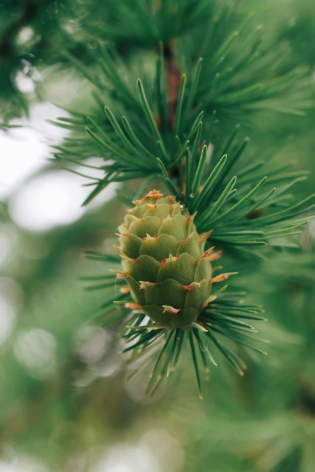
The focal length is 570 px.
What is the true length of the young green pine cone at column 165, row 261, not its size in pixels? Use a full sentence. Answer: The longest visible dimension of the young green pine cone at column 165, row 261 is 2.9 cm.
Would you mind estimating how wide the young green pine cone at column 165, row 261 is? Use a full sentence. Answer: The width of the young green pine cone at column 165, row 261 is 2.0 cm.
